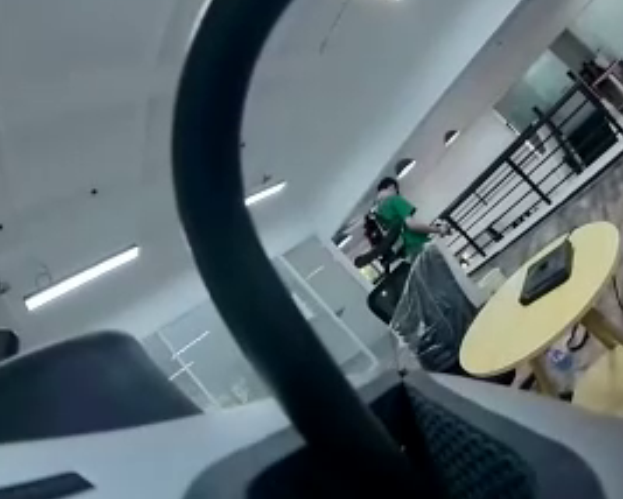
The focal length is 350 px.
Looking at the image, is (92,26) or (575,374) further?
(92,26)

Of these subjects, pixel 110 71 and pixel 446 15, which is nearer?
pixel 110 71

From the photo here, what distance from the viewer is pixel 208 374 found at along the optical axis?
4548 mm

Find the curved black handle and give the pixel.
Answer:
[218, 197]

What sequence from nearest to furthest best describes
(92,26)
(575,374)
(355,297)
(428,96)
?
(575,374), (92,26), (428,96), (355,297)

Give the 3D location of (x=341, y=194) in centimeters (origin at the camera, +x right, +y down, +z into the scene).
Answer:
(48.7, -90.7, 580.6)

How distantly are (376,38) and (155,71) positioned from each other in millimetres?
2839

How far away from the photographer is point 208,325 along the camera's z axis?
487.2 cm

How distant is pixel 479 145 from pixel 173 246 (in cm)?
511.5

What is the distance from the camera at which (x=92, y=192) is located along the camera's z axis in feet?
12.492

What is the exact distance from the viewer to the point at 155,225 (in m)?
5.071

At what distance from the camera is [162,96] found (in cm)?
335.7

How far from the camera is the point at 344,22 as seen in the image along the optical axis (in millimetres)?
3778

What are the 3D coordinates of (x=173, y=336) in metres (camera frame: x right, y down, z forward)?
(-1.805, 1.145, 4.651)

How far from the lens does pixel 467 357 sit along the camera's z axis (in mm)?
952

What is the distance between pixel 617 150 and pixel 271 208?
5.297 metres

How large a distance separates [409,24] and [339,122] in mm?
1814

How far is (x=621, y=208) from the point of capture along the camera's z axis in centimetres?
211.2
